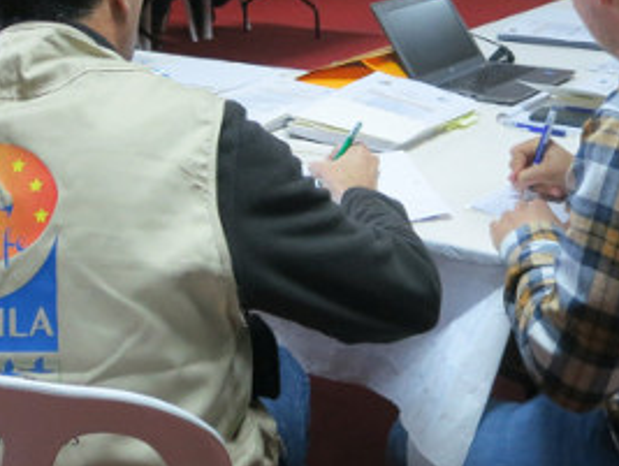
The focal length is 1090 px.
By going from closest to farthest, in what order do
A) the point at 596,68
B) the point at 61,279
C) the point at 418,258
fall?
the point at 61,279 → the point at 418,258 → the point at 596,68

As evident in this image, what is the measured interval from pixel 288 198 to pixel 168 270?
0.14 m

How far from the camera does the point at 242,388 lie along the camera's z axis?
40.5 inches

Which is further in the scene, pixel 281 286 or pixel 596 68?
pixel 596 68

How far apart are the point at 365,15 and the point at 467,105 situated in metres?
5.23

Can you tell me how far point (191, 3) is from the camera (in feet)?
19.9

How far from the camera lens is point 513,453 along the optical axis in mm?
1288

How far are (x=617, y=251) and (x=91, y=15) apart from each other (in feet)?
1.90

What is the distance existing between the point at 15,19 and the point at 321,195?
0.38 meters

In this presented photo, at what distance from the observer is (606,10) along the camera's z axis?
49.1 inches

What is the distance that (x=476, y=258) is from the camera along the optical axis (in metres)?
1.37

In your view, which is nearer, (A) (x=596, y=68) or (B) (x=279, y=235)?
(B) (x=279, y=235)

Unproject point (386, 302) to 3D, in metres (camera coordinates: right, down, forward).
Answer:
(0.08, 0.07, 1.09)

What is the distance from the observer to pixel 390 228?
1.21 metres

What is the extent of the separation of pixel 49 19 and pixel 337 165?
47 centimetres

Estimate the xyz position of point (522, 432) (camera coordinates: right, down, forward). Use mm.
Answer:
(250, 231, 1308)

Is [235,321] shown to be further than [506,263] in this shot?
No

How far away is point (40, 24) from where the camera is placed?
3.36ft

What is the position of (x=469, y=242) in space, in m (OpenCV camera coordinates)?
(0.20, 0.01, 1.40)

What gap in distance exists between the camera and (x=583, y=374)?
1.08m

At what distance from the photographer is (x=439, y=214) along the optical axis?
1474mm

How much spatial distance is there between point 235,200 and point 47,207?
16 centimetres

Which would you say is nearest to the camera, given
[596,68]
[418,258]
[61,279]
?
[61,279]
